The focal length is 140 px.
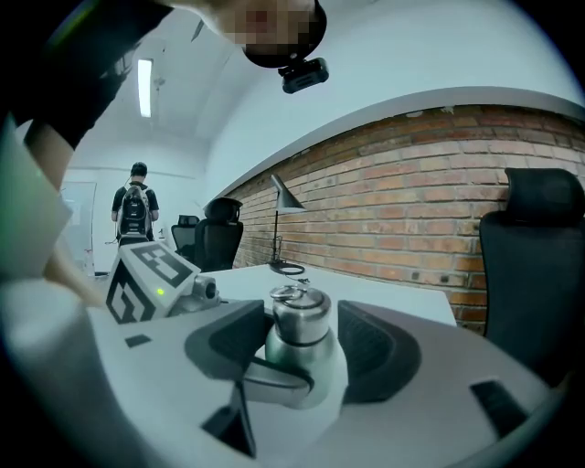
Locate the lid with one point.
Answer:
[297,320]

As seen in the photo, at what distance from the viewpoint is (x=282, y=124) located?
0.716m

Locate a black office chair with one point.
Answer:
[539, 265]

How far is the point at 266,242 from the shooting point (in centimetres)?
104.4

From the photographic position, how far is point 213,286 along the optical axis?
131 millimetres

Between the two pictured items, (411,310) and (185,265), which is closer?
(185,265)

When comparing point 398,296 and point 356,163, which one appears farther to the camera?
point 356,163

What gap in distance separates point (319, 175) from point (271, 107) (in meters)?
0.731

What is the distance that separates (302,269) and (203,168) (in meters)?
3.547

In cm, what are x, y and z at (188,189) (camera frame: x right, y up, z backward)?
(-247.8, 99.3, -260.1)

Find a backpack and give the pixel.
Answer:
[135,210]

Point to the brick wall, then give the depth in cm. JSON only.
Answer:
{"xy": [411, 219], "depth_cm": 41.2}

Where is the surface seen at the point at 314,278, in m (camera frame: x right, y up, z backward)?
(0.072, -0.186, -0.546)

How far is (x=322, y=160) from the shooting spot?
2.249 feet

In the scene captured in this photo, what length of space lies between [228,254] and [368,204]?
0.954 meters

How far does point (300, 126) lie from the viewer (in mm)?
614

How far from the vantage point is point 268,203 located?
1.041 meters

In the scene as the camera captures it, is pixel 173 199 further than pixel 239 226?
Yes

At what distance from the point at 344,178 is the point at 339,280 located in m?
0.453

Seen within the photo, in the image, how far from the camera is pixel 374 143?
491 mm

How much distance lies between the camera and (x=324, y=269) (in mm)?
669
